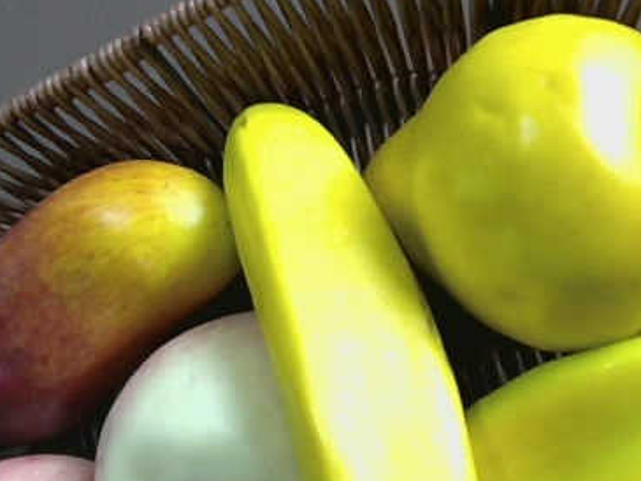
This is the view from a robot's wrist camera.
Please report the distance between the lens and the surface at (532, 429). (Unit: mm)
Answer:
178
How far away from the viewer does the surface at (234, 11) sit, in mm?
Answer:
233
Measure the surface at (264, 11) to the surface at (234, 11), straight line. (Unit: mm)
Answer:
10
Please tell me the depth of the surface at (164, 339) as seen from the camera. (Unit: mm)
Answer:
241
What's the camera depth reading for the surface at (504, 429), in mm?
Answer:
181
